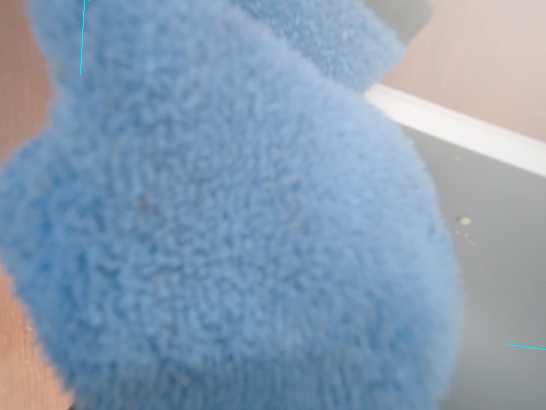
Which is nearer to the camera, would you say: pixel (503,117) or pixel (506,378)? pixel (503,117)
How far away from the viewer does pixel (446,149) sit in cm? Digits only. 8.6
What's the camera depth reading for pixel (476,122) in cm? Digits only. 8.3
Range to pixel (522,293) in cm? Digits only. 9.6
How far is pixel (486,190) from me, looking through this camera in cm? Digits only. 8.8
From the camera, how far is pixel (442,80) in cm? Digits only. 8.1
